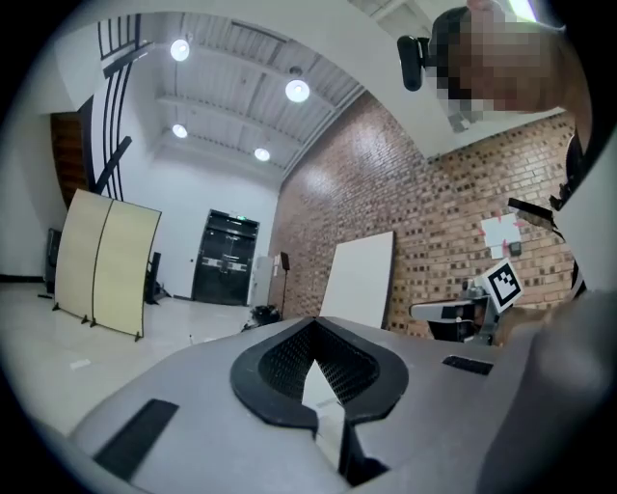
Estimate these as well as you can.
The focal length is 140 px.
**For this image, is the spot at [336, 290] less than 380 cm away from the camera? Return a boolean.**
true

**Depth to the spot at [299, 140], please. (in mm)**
around 4810 mm

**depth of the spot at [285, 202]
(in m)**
around 5.194 m

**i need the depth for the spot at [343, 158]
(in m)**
around 2.636 m

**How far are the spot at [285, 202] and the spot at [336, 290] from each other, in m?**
around 4.242 m

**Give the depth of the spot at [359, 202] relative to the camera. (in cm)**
around 206.9 cm

